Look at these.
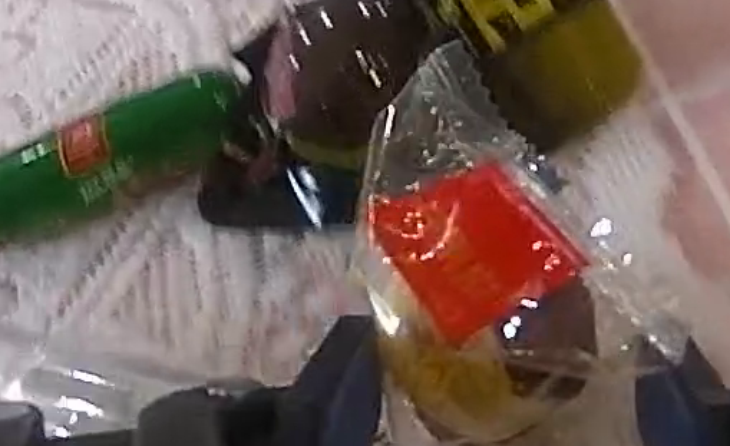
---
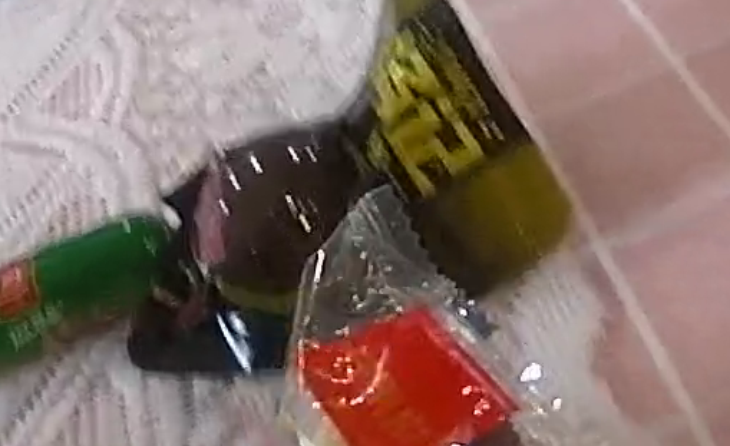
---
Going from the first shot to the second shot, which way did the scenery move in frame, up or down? Down
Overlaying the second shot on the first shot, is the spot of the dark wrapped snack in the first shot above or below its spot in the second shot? Above
